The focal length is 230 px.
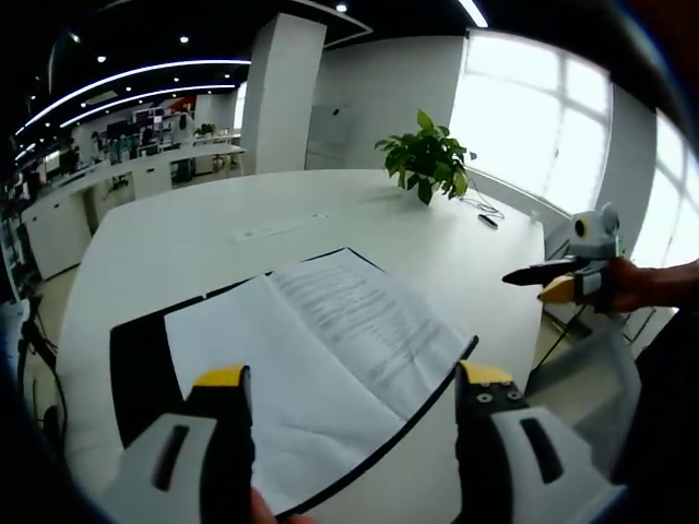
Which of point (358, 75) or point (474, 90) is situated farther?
point (358, 75)

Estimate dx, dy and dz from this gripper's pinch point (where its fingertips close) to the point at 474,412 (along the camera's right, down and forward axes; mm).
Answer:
(39, -7, -57)

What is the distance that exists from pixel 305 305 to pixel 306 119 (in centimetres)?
300.0

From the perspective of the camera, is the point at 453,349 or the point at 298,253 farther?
the point at 298,253

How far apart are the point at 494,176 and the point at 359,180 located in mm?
1728

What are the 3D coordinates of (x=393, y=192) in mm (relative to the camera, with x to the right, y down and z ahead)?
(189, -318, 1003)

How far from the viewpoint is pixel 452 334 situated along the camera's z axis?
30.3 centimetres

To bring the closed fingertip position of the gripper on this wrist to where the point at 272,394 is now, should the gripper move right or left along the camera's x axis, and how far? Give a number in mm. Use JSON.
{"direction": "left", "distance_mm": 88}

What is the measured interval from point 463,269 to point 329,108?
3.396 metres

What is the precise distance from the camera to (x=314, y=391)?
21.6 cm

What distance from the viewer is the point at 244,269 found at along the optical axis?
381mm

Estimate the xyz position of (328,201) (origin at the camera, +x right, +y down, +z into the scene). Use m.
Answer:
(-0.080, -0.206, 0.752)

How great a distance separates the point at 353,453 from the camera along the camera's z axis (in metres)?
0.162

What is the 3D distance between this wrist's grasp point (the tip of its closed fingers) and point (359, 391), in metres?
0.134

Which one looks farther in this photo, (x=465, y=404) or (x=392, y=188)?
(x=392, y=188)

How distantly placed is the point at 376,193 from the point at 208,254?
0.712 meters

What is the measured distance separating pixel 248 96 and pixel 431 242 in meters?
3.030

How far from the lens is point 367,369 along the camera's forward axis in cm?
24.7

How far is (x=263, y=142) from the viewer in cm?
234.5

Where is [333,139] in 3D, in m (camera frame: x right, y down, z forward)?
(-0.274, -1.828, 3.057)

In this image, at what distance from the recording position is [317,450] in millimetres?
161

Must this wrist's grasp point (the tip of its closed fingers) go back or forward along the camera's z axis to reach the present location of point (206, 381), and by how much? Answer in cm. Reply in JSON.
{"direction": "back", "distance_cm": 3.9}

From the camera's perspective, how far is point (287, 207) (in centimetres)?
65.2

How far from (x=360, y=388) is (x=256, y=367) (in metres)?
0.121

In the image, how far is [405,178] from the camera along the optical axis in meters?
0.831

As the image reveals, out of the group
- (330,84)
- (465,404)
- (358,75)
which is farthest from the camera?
(330,84)

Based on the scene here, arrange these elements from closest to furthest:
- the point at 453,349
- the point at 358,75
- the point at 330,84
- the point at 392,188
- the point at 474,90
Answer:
1. the point at 453,349
2. the point at 392,188
3. the point at 474,90
4. the point at 358,75
5. the point at 330,84
